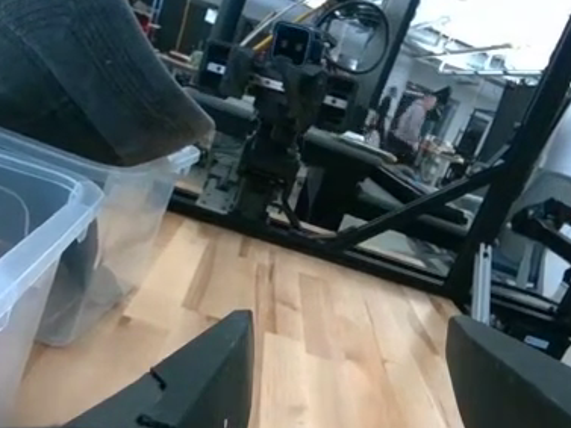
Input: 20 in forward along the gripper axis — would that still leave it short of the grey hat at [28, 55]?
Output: No
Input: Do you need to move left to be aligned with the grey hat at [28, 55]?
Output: Yes
